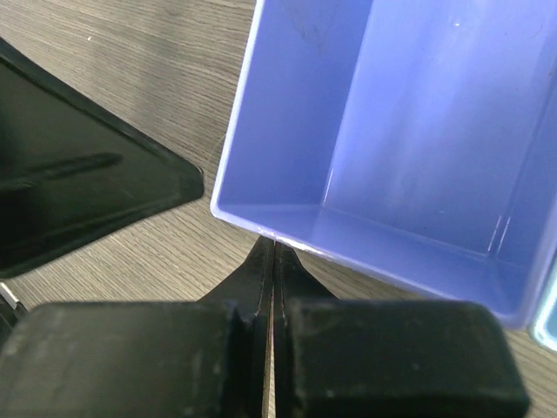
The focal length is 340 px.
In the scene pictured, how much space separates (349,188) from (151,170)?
0.261ft

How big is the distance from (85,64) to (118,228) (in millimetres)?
179

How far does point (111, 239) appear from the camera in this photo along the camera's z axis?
0.223 m

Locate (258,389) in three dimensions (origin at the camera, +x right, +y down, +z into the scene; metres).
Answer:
(-0.004, 0.037, 0.069)

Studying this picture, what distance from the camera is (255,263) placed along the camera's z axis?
11.2 centimetres

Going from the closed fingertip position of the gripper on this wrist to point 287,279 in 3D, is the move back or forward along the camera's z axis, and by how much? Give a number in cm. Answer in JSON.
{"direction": "back", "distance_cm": 5.2}

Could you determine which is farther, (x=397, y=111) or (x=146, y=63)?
(x=146, y=63)

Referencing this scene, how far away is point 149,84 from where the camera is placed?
20.4cm

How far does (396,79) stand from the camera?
0.136m

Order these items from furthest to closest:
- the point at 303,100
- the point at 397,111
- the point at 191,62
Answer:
the point at 191,62, the point at 397,111, the point at 303,100

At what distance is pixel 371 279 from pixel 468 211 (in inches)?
1.82

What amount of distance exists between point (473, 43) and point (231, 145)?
101mm

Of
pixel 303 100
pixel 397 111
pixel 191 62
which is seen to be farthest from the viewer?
pixel 191 62

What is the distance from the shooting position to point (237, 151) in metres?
0.090

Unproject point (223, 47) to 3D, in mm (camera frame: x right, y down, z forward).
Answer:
(-30, -84, 178)

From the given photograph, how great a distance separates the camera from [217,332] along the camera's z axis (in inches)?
1.44

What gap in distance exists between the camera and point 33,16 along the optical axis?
0.867ft

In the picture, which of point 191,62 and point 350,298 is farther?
point 191,62

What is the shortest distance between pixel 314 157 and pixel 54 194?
0.088 m

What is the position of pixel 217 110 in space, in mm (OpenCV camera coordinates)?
(-33, -52, 180)

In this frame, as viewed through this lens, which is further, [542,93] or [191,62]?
[191,62]

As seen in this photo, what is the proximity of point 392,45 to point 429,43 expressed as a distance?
0.046 feet

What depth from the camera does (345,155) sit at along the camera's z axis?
147 mm

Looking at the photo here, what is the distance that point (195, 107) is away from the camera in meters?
0.187

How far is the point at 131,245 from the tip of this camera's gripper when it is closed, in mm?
111

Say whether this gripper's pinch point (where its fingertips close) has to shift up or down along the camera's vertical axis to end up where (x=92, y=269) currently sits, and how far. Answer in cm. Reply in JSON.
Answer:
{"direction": "down", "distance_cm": 2.4}

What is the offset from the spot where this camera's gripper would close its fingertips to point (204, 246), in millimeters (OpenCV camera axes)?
(-38, 2, 36)
